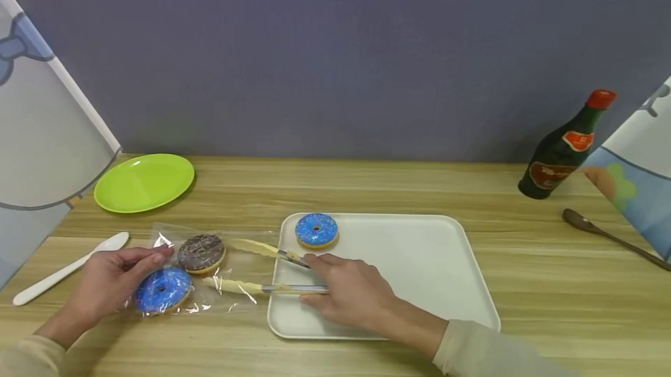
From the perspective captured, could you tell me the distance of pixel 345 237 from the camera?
0.530m

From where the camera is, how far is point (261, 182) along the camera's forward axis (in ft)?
2.024

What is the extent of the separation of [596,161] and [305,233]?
622 millimetres

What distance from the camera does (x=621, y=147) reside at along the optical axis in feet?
1.977

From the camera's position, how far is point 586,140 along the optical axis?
50.7cm

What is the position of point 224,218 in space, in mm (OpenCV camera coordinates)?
(-195, 58, 548)

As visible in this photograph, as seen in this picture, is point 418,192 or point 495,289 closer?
point 495,289

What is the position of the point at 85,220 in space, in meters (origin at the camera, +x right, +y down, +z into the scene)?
(-0.431, 0.061, 0.535)

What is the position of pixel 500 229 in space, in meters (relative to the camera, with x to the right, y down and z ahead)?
(0.280, 0.077, 0.548)

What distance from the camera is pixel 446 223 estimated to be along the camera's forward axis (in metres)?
0.551

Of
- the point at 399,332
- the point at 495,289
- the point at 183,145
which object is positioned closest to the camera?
the point at 399,332

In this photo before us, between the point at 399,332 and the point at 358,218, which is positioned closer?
the point at 399,332

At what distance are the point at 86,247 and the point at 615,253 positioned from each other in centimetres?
84.2

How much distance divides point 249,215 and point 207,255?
0.375 feet

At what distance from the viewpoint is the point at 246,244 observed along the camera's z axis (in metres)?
0.476

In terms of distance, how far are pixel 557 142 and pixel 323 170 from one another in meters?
0.413

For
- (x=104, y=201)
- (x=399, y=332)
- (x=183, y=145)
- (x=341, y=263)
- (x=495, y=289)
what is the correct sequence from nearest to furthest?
(x=399, y=332) < (x=341, y=263) < (x=495, y=289) < (x=104, y=201) < (x=183, y=145)

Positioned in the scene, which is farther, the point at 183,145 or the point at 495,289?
the point at 183,145

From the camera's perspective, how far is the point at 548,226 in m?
0.559

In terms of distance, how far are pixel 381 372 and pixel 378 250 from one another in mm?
180

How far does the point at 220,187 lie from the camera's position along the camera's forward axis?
0.603 metres

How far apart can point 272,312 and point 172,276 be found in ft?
0.494

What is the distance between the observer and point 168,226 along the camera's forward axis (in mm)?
508
